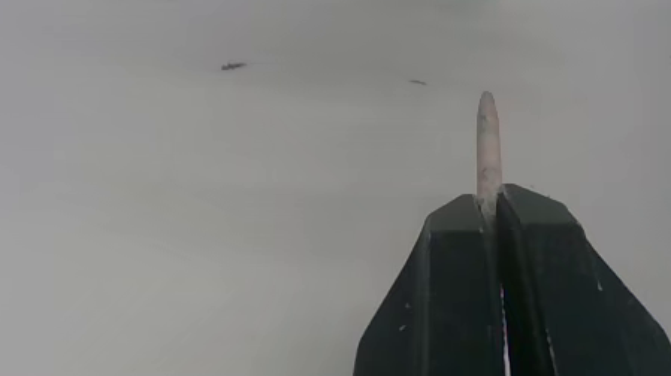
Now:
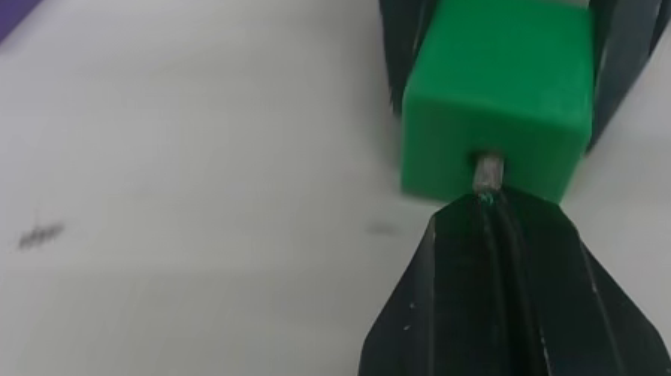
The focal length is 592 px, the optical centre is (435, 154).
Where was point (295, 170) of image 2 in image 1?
[370, 49]
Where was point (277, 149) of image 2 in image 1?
[360, 38]
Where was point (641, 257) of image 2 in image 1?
[553, 112]
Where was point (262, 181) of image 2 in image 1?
[352, 52]
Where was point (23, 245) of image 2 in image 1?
[223, 69]
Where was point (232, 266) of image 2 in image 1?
[335, 90]
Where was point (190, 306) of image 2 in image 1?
[313, 105]
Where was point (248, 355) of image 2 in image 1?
[342, 129]
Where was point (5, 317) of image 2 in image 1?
[219, 99]
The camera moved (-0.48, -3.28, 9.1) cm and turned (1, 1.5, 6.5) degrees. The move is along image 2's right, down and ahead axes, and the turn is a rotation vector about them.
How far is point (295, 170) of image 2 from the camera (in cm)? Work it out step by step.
Match in image 1: (370, 49)
Lens distortion: small
Corrected for the turn = (370, 49) rotated by (-1, -1.5, -6.5) degrees = (344, 68)
Disparity in y = 68 − 170 = -102 px
Pixels from centre = 68 − 154 = -86 px
Depth = (focal length × move down − pixels from centre × move ahead) / disparity = (592 × (-3.28) − (-86) × 9.1) / (-102) = (-1941.76 − (-782.6)) / (-102) = -1159.16 / (-102) = 11.4 cm
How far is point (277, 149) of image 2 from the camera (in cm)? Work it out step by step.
Match in image 1: (360, 38)
Lens distortion: small
Corrected for the turn = (360, 38) rotated by (-1, -1.5, -6.5) degrees = (332, 58)
Disparity in y = 58 − 149 = -91 px
Pixels from centre = 58 − 154 = -96 px
Depth = (focal length × move down − pixels from centre × move ahead) / disparity = (592 × (-3.28) − (-96) × 9.1) / (-91) = (-1941.76 − (-873.6)) / (-91) = -1068.16 / (-91) = 11.7 cm
